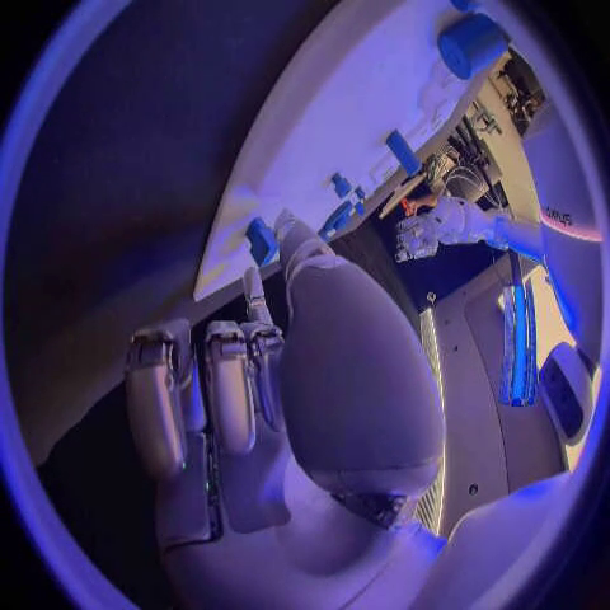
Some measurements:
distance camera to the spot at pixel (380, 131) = 100 mm
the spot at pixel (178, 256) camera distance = 94 mm
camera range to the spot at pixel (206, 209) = 84 mm
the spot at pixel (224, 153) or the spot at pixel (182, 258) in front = The spot at pixel (224, 153)
